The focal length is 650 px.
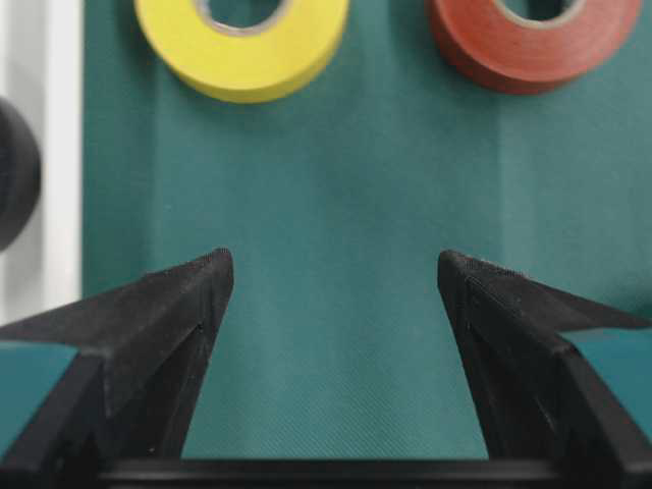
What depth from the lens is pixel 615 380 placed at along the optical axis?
89mm

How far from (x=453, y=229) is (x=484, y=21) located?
2.88 inches

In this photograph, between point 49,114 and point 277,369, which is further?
point 277,369

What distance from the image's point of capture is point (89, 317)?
112 millimetres

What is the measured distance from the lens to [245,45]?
221 mm

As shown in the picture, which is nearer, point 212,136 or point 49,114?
point 49,114

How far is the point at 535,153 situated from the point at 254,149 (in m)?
0.103

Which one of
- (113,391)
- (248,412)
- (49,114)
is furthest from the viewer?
(248,412)

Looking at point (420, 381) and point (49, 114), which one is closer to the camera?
point (49, 114)

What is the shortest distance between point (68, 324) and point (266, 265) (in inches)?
5.08

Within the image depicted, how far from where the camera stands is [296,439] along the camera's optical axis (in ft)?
0.759

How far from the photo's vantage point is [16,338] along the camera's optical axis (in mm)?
100

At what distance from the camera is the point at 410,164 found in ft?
0.779

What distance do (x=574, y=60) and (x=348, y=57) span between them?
79mm

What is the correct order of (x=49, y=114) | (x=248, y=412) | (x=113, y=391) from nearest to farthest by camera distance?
(x=113, y=391) → (x=49, y=114) → (x=248, y=412)

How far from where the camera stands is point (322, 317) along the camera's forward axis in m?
0.234

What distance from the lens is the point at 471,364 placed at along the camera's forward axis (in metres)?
0.144

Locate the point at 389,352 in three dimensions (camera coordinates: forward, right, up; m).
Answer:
(0.234, 0.027, -0.041)

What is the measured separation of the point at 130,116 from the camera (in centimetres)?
23.8

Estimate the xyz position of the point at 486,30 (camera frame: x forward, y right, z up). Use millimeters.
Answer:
(222, 59, 72)

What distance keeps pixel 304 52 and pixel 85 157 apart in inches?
3.48

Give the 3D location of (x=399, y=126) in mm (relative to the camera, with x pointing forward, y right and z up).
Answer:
(238, 31, 41)

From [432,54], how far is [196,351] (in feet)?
0.495
